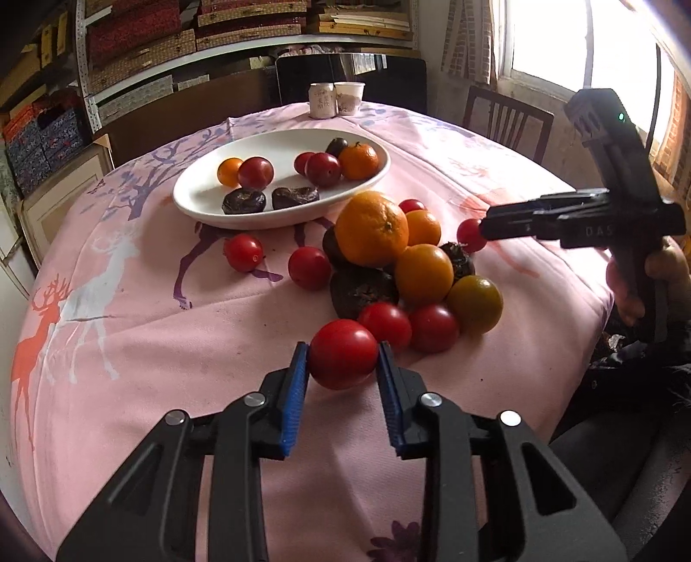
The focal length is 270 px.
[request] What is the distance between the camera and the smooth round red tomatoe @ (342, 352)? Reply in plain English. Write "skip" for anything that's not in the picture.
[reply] In this image, the depth of the smooth round red tomatoe @ (342, 352) is roughly 10.7 cm.
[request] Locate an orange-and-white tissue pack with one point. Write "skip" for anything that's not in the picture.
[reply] skip
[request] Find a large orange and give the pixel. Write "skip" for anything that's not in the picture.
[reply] (372, 228)
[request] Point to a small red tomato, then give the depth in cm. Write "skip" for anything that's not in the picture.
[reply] (470, 235), 20.0 cm
